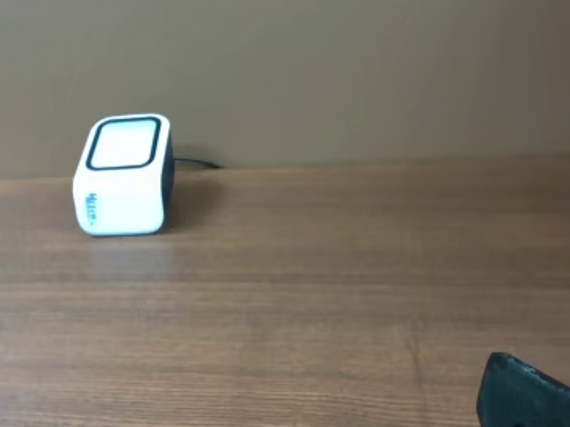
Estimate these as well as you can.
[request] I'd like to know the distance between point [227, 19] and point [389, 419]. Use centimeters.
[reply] About 42.9 centimeters
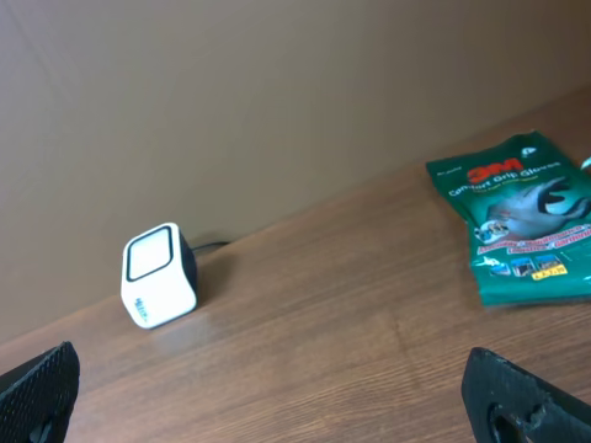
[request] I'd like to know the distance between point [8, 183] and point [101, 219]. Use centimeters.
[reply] About 14.2 centimeters
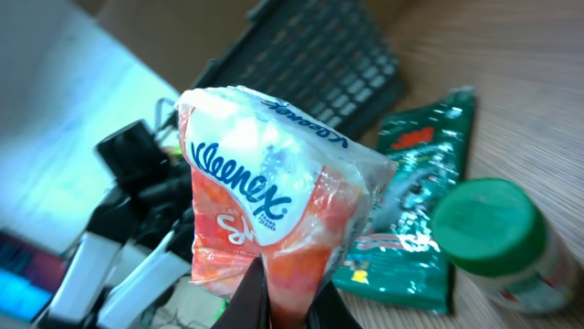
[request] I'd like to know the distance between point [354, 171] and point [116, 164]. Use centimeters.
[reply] About 40.2 centimeters
